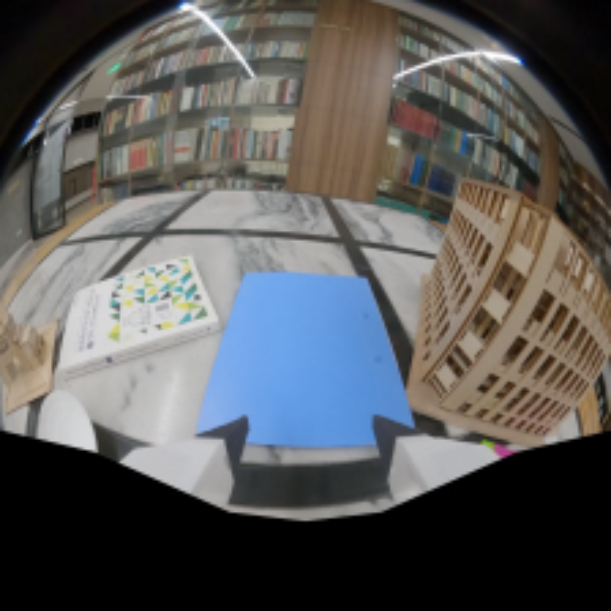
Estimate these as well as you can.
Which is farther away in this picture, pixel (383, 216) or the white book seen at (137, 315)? pixel (383, 216)
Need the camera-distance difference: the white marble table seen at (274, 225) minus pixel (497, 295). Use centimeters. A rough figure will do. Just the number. 52
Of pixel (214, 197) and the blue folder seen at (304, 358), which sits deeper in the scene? pixel (214, 197)
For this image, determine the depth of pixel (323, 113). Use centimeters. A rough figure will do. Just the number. 129
